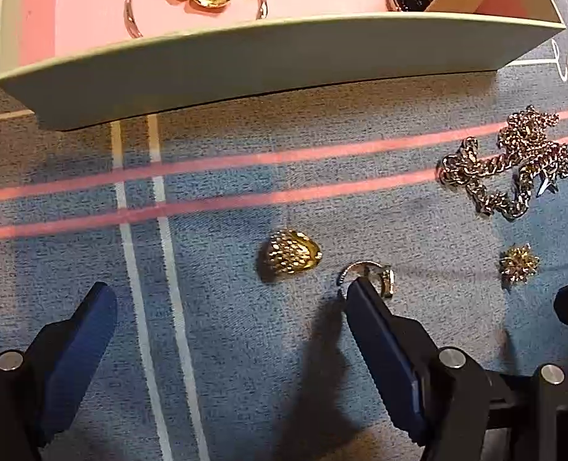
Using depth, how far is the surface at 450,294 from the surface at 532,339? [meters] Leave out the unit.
0.062
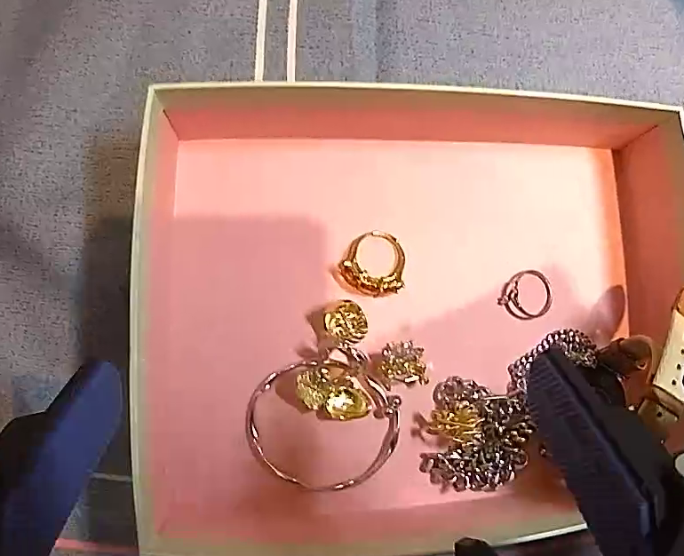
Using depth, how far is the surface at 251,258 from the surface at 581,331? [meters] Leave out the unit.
0.137
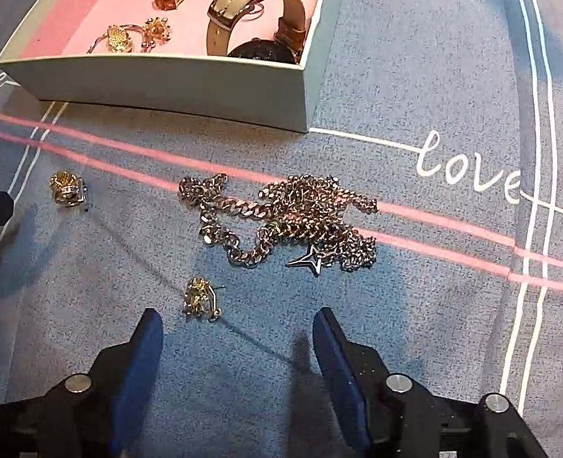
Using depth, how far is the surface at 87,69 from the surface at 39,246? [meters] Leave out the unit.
0.102
